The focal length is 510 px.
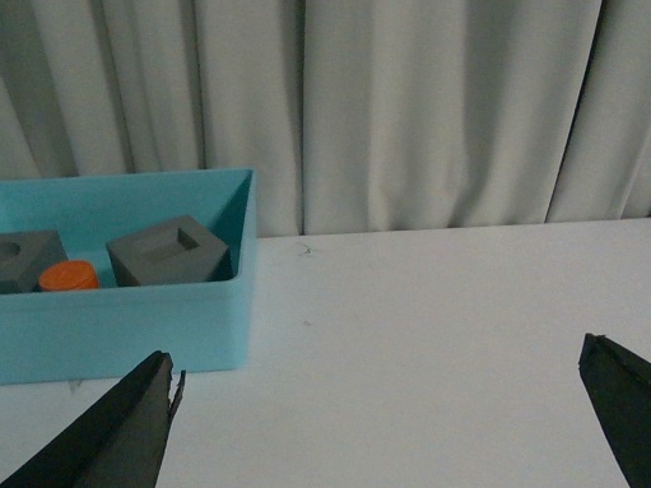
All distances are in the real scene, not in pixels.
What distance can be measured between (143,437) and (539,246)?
2.035 feet

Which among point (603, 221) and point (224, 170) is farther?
point (603, 221)

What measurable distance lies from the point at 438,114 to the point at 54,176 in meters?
0.465

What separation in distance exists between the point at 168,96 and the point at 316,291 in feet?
0.872

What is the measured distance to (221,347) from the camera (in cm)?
43.8

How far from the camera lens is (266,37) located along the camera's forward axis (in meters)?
0.524

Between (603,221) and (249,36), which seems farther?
(603,221)

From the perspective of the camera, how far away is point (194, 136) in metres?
0.584

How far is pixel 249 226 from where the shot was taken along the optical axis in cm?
50.5

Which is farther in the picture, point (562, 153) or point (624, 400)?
point (562, 153)

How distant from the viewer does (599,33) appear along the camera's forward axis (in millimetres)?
548

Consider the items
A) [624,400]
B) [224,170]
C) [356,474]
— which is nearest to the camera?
[624,400]

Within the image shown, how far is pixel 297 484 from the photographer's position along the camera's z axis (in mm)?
363

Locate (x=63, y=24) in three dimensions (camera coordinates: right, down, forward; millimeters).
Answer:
(-264, -220, 499)

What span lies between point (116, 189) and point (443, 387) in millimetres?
422

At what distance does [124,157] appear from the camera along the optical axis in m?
0.596

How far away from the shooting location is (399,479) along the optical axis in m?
0.367

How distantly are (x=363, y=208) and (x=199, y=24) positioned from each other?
28.2 centimetres

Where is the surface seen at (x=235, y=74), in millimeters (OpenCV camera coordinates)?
(-97, -181, 539)

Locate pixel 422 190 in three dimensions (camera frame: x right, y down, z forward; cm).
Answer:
(12.0, -6.7, 63.3)

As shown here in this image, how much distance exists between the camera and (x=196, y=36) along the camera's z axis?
521 millimetres

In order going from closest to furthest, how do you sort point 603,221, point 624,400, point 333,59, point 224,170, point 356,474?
point 624,400 < point 356,474 < point 333,59 < point 224,170 < point 603,221

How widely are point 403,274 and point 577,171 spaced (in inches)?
10.36
